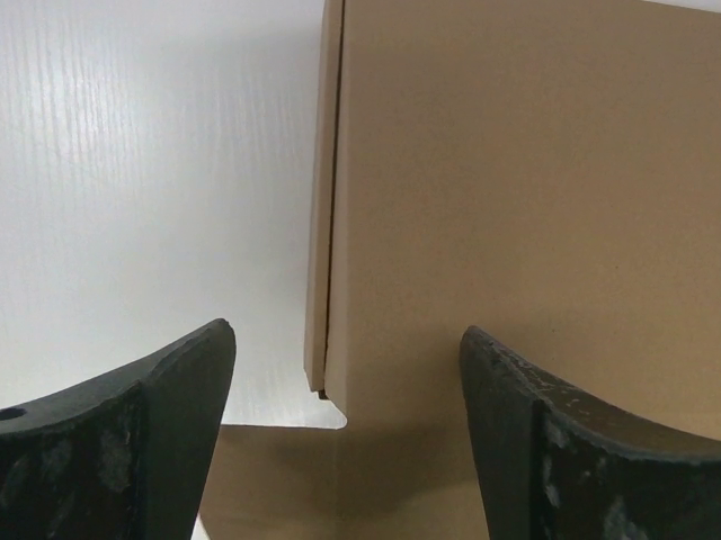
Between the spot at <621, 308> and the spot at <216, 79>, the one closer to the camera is the spot at <621, 308>.
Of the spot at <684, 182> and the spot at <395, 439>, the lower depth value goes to the spot at <395, 439>.
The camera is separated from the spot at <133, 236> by 9 inches.
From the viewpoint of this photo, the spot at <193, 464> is 5 inches away.
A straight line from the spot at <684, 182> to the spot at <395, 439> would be 6 inches long.
